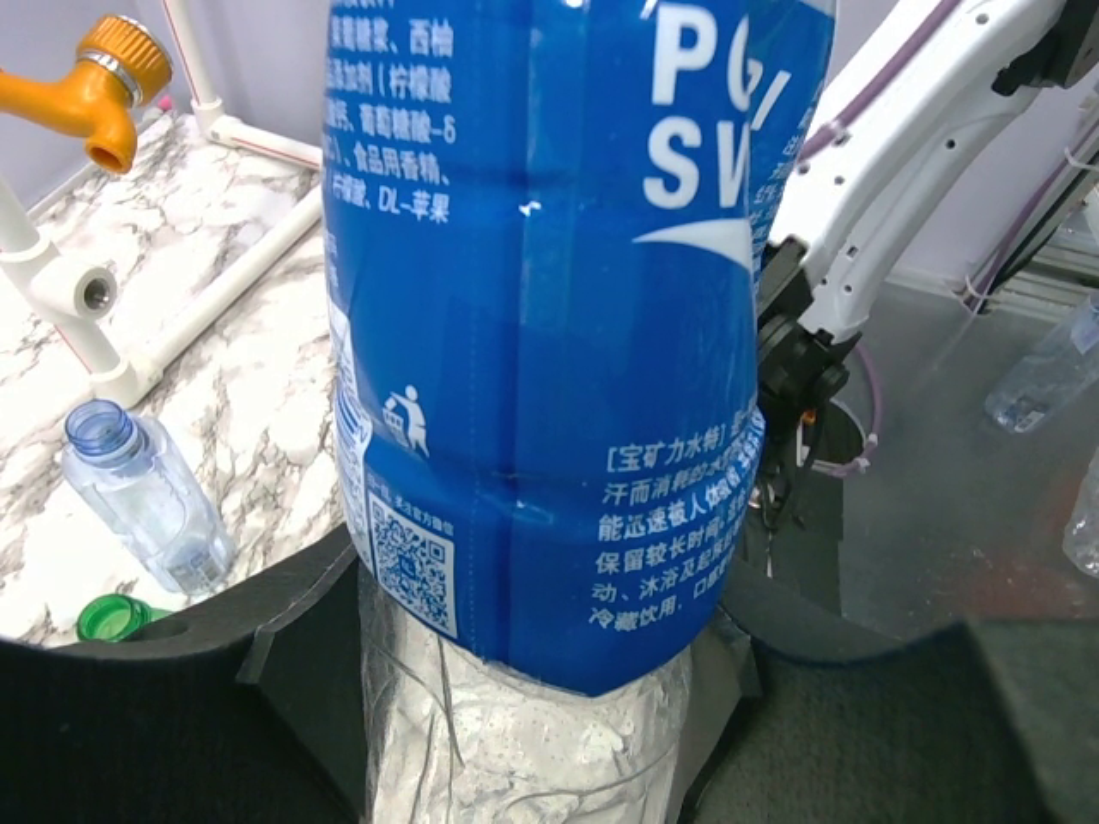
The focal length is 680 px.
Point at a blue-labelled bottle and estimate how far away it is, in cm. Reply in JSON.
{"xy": [540, 239], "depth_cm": 5.5}
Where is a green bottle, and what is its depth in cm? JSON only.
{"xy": [112, 617], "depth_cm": 32.5}
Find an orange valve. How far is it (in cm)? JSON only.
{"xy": [124, 67], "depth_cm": 34.0}
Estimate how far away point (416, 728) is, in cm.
11.4
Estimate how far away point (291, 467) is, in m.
0.56
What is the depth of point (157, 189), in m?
0.75
